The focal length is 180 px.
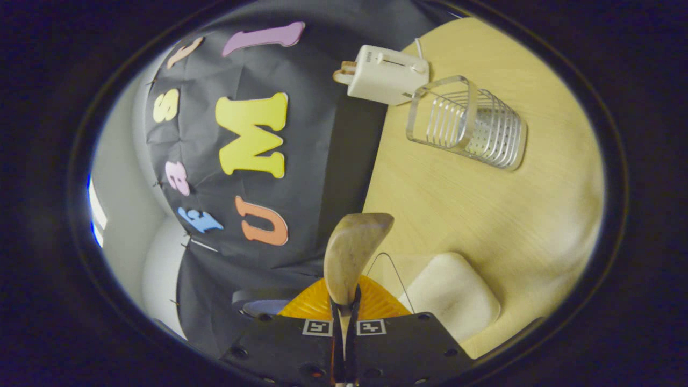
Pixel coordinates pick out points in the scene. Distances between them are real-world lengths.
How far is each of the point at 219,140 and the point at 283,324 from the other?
28.93 inches

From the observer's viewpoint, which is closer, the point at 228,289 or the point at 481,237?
the point at 481,237

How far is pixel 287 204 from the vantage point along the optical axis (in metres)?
0.739

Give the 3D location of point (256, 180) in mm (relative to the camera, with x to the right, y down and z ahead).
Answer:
(-347, -135, 661)

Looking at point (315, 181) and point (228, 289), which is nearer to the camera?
point (315, 181)

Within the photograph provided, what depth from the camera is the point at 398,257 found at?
0.404 m

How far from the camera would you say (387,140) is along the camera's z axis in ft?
1.729

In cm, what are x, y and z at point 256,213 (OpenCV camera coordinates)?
(-40.6, 1.7, 77.8)

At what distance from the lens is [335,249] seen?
0.094m

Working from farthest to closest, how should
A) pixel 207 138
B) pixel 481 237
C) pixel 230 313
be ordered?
pixel 230 313 > pixel 207 138 > pixel 481 237

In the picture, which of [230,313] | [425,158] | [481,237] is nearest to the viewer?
[481,237]

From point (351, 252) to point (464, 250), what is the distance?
21.3cm

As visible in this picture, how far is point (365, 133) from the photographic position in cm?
55.3

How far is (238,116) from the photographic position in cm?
46.2

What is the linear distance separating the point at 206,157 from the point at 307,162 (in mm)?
464

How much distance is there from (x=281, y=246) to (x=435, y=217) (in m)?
0.832

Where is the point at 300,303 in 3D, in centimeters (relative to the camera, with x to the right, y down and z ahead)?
(-2.5, 6.5, 9.3)

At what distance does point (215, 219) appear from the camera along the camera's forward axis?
81.1cm

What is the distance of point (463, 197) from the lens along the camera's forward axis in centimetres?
22.5

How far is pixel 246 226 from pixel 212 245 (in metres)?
0.447

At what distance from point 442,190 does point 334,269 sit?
27.1 cm

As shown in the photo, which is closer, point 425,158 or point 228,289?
point 425,158

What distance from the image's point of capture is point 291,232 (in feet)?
2.794
